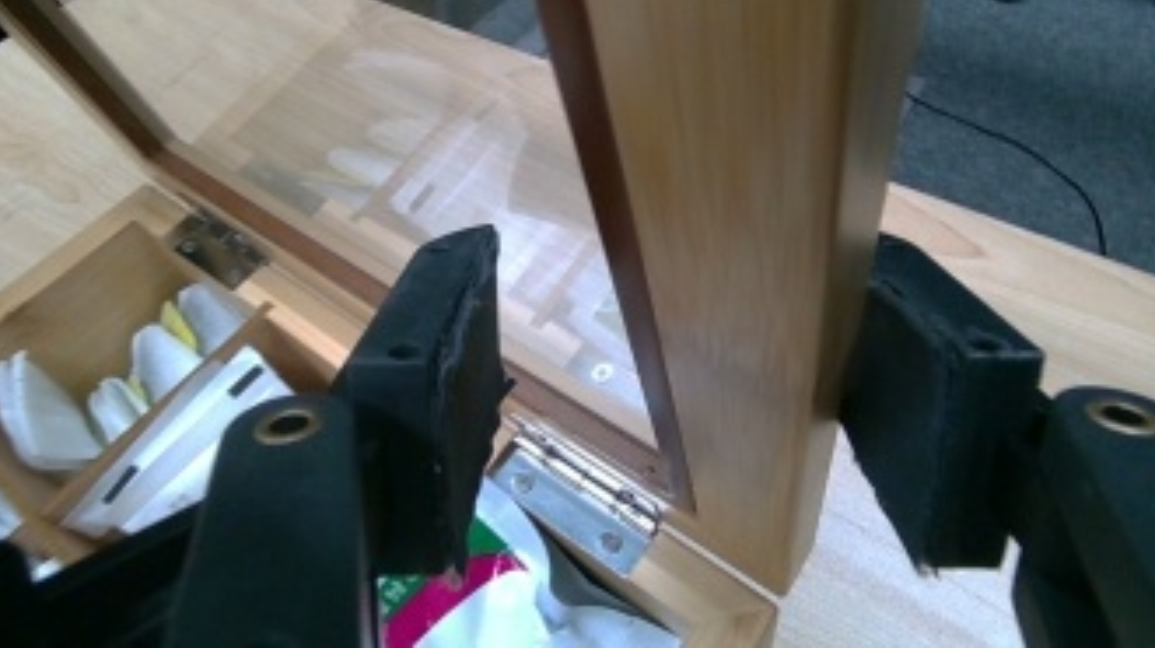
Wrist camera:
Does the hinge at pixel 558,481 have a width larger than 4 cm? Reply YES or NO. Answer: NO
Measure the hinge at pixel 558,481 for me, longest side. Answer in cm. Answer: 4 cm
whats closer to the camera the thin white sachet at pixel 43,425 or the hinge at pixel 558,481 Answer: The hinge
